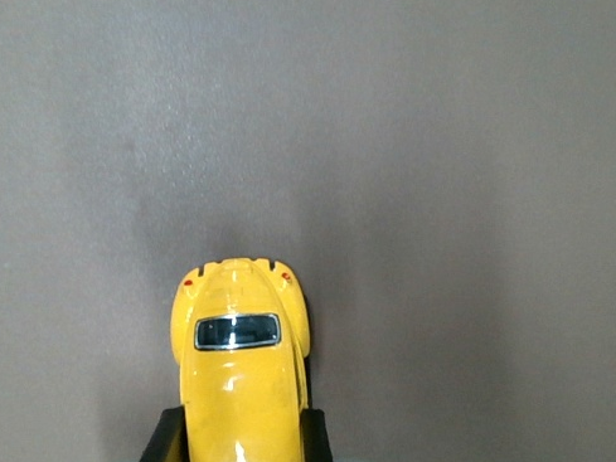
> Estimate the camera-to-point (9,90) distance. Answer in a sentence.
The estimated depth of point (9,90) from the camera is 16.9 cm.
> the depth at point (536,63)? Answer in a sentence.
In this image, the depth of point (536,63) is roughly 18.6 cm.
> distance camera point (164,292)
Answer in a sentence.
Point (164,292) appears at a camera distance of 17.5 cm.
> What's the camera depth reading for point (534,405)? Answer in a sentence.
Point (534,405) lies at roughly 18.8 cm from the camera.
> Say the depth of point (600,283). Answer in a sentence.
The distance from the camera to point (600,283) is 19.0 cm.
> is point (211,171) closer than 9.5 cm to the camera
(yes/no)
No
